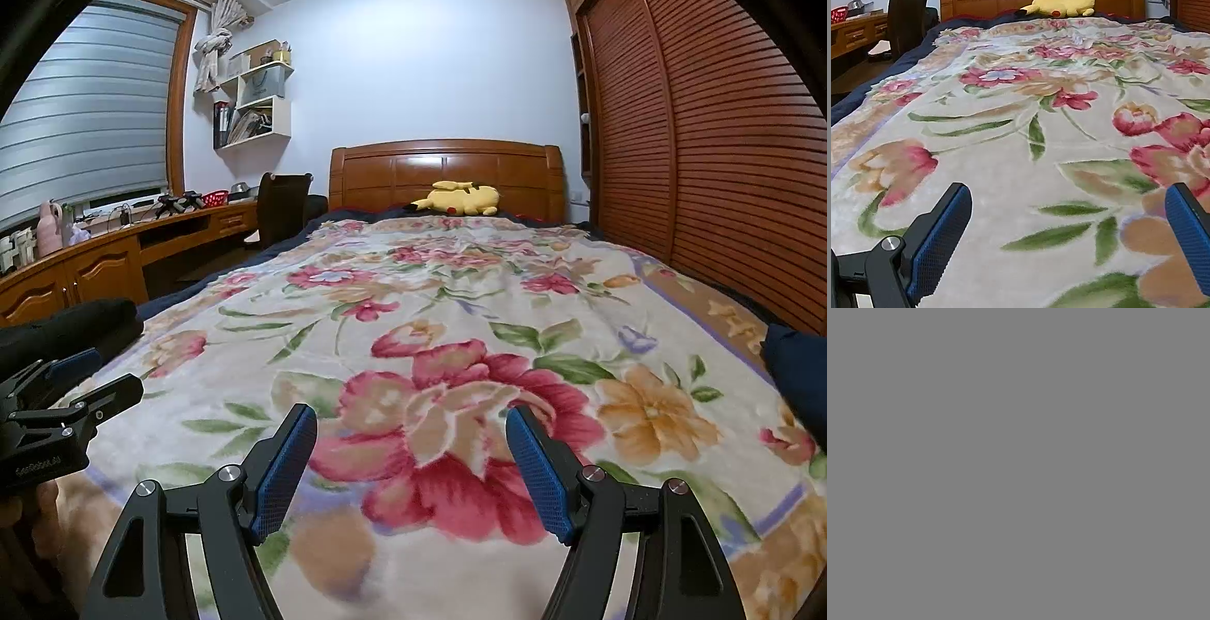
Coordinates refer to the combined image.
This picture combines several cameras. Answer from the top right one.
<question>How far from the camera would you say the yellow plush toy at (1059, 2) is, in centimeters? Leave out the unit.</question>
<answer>145</answer>
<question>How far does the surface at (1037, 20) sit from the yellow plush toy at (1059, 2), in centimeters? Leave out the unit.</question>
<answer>21</answer>
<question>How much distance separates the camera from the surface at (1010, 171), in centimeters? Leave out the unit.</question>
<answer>33</answer>
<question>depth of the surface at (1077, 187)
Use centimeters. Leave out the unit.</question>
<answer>29</answer>
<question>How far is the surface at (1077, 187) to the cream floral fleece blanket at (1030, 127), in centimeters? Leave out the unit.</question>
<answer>16</answer>
